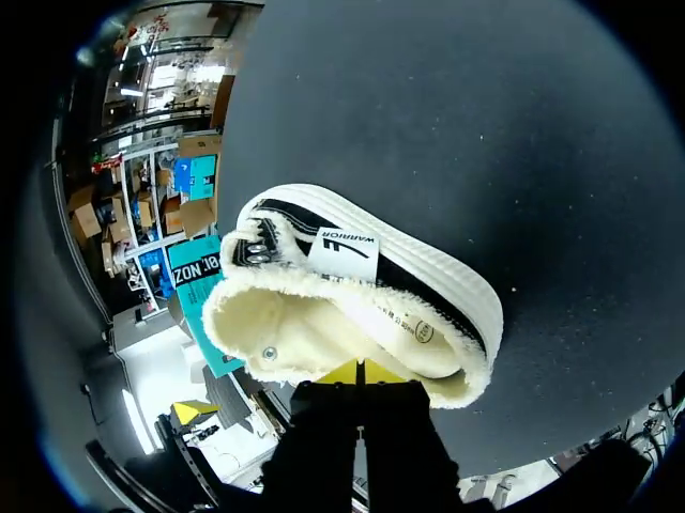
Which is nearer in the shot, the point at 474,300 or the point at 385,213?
the point at 474,300

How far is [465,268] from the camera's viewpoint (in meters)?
0.110

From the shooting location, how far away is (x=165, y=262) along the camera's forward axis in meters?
2.110

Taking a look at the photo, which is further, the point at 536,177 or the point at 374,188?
the point at 374,188

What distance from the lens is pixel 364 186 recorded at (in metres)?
0.153

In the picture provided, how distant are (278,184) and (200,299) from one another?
290 millimetres

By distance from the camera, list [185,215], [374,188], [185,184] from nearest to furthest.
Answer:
[374,188] → [185,184] → [185,215]

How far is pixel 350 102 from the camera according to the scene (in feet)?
0.438

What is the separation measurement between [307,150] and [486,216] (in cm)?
16.1

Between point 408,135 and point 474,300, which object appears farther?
point 408,135

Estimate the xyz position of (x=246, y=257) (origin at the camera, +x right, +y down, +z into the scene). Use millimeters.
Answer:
(-60, -8, 112)

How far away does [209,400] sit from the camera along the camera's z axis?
2.239 metres

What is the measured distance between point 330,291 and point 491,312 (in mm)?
79

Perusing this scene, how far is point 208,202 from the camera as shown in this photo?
1.357 meters

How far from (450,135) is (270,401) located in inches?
55.16

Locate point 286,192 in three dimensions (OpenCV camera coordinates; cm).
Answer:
(-5.9, -6.6, 17.3)

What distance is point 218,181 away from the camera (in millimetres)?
412

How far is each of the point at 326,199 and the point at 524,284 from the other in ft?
0.474

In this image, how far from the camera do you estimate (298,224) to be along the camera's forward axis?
0.486 ft

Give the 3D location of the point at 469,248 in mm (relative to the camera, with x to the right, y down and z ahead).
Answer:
(64, -14, 116)

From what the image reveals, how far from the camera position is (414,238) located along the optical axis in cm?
13.9

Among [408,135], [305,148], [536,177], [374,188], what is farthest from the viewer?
[305,148]

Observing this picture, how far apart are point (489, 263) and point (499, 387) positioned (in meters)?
0.091
